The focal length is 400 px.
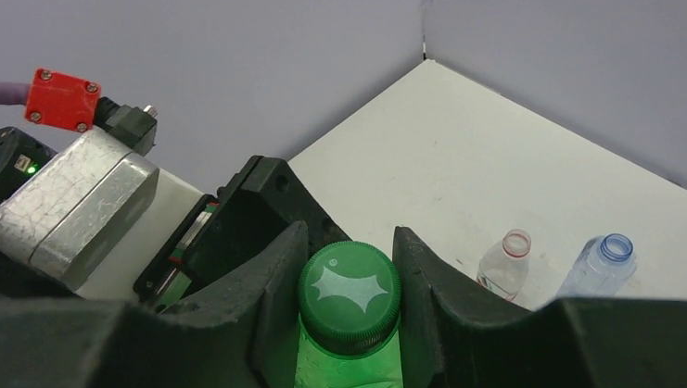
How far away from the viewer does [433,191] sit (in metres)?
0.727

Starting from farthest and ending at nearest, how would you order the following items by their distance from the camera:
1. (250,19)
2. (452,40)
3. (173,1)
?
(452,40), (250,19), (173,1)

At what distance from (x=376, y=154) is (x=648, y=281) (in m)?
0.490

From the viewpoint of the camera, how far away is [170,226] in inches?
6.64

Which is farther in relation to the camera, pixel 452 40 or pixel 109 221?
pixel 452 40

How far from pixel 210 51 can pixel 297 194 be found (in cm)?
49.7

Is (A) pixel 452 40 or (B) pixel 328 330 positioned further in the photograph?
(A) pixel 452 40

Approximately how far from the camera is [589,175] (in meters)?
0.684

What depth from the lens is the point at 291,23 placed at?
2.172ft

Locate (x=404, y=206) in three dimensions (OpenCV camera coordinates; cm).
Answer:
(11.0, 2.3, 71.9)

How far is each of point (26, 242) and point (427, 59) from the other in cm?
92.5

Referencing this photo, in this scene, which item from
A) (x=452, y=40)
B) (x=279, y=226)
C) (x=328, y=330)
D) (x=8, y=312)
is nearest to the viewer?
(x=8, y=312)

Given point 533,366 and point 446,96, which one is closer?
point 533,366

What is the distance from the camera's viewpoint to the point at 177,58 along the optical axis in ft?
1.894

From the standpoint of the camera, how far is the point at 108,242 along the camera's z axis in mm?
137

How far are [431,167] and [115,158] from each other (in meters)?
0.676

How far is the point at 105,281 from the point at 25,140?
0.085 metres

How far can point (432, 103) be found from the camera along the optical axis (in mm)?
851

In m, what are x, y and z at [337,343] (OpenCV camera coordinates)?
(-0.002, 0.041, 0.112)

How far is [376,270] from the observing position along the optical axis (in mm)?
116

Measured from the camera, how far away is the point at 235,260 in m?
0.179

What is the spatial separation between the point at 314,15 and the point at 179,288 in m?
0.622

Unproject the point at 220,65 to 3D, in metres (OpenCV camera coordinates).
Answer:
(-0.191, -0.201, 0.625)
